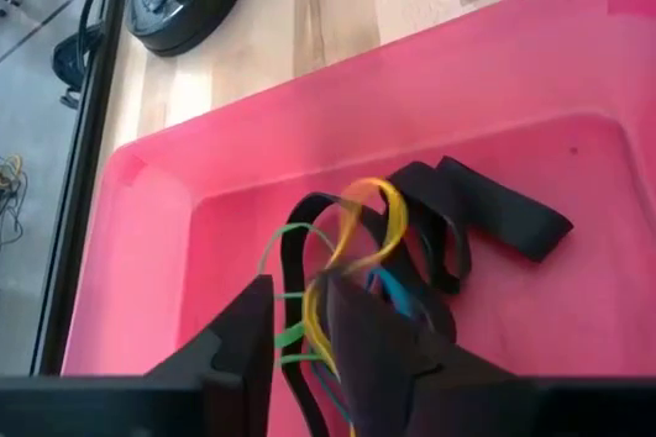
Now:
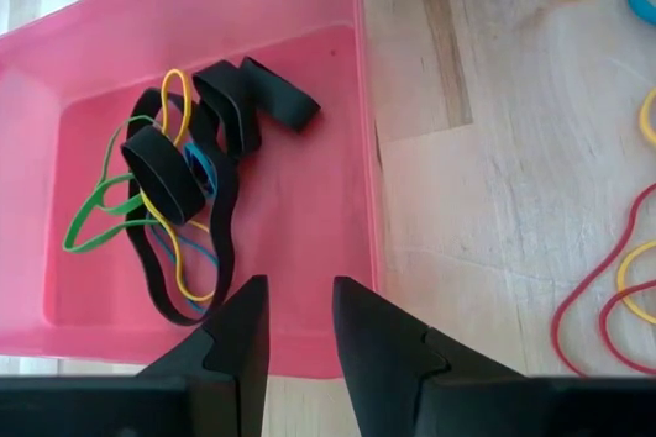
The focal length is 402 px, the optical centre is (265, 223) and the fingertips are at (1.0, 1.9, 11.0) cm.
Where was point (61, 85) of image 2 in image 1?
[197, 181]
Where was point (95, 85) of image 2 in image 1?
[234, 181]
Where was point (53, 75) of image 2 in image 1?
[190, 173]
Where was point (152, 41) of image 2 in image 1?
[307, 137]
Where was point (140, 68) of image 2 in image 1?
[289, 164]
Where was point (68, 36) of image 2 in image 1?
[212, 135]
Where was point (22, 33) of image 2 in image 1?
[165, 135]
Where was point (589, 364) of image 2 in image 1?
out of view
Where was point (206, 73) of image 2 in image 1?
[402, 181]
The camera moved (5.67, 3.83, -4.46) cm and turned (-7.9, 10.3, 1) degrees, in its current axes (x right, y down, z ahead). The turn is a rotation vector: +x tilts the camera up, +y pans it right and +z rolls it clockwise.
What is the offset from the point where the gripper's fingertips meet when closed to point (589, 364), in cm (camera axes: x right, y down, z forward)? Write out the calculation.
In image 1: out of view, so can't triangulate
Depth ≈ 15.2 cm
Right of the camera ≈ 12.4 cm
Down from the camera ≈ 5.4 cm
Offset = (right, down, depth) - fingertips = (12.4, 5.4, 15.2) - (1.0, 1.9, 11.0) = (11.4, 3.5, 4.2) cm
Between the fingers? no
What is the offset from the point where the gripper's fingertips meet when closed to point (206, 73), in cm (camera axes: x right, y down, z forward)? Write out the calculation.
In image 1: (402, 181)
Lens distortion: small
With the camera's turn undone = (402, 181) rotated by (7.9, -10.3, -1) degrees = (326, 125)
Parallax in x = 326 - 206 = 120 px
Pixels from centre = 326 - 265 = 61 px
Depth = (focal length × move right - pixels from centre × move ahead) / parallax = (402 × 5.67 - 61 × (-4.46)) / 120 = (2279.34 - (-272.06)) / 120 = 2551.4 / 120 = 21.3 cm
Right of the camera = (x - centre x) × depth / focal length = (206 - 265) × 21.3 / 402 = -3.1 cm
Down from the camera = (y - centre y) × depth / focal length = (73 - 223) × 21.3 / 402 = -7.9 cm
Offset = (right, down, depth) - fingertips = (-3.1, -7.9, 21.3) - (1.0, 1.9, 11.0) = (-4.1, -9.8, 10.3) cm
Between the fingers? no
